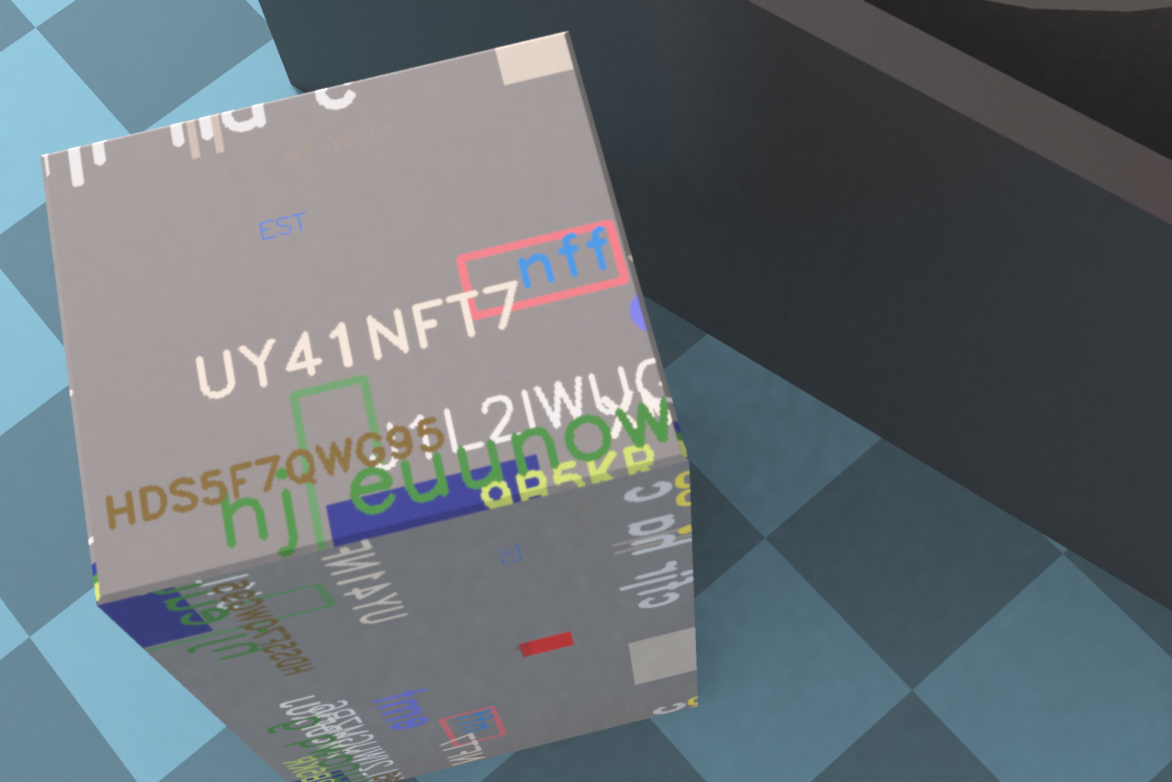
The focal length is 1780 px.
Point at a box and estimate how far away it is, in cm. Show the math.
Position in the image: (379, 418)
Endpoints: (84, 500), (661, 363)
Size in the image = sqrt((661 - 84)^2 + (500 - 363)^2) = 593 px
Physical size ≈ 7.5 cm
Depth = focal length * physical size / size in the image = 1780 * 7.5 / 593 = 22.5 cm
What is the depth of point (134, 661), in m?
0.349
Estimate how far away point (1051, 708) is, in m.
0.334
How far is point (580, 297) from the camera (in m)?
0.232
